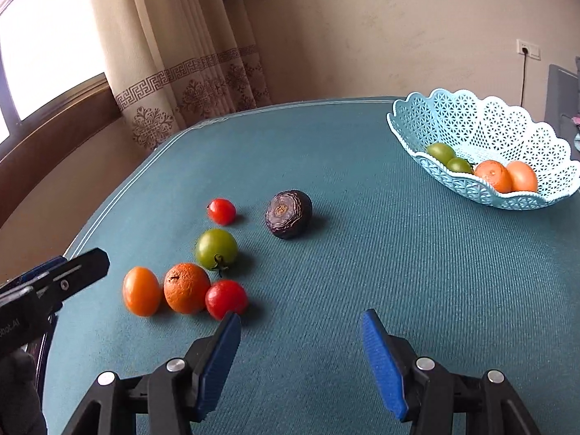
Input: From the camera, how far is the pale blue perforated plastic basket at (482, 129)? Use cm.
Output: 23.7 cm
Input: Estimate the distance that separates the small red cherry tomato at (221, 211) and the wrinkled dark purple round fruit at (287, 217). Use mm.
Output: 72 mm
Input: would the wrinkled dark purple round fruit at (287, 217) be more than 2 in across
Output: No
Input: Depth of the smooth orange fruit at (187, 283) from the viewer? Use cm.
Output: 16.6 cm
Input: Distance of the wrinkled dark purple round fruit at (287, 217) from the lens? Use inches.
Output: 7.9 in
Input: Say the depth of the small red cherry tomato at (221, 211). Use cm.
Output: 23.1 cm
